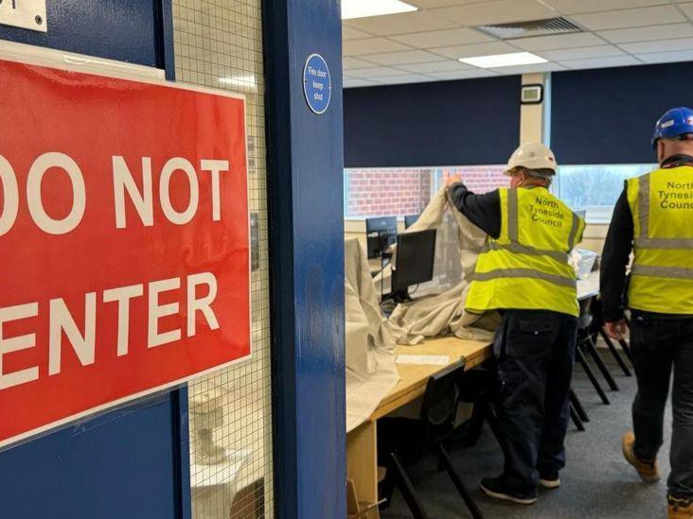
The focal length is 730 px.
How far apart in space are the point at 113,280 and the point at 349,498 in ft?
5.26

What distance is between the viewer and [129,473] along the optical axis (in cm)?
101

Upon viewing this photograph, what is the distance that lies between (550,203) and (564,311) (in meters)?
0.47

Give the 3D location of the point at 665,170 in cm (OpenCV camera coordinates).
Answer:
(130, -36, 302)

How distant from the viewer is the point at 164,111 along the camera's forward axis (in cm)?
100

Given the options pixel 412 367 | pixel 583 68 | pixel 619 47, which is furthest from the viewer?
pixel 583 68

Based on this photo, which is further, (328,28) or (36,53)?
(328,28)

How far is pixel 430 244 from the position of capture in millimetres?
3796

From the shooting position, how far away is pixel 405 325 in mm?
3563

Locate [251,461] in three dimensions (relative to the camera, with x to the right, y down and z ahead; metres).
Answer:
(-0.17, 0.36, 1.29)

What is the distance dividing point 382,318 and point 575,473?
4.51 feet

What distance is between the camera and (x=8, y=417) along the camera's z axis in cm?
81

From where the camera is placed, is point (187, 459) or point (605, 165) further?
point (605, 165)

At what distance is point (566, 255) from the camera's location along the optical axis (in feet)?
10.5

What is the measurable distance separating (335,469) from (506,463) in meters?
1.96

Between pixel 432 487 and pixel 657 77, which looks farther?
pixel 657 77

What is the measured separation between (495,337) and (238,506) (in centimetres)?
217

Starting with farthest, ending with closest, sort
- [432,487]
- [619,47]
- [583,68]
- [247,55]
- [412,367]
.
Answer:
1. [583,68]
2. [619,47]
3. [432,487]
4. [412,367]
5. [247,55]

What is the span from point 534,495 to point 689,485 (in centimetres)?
64

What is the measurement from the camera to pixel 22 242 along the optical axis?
0.81m

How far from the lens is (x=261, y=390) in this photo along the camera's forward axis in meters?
1.31

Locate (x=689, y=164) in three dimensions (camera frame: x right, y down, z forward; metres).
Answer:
(1.41, -0.39, 3.04)

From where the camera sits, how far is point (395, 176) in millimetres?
8576
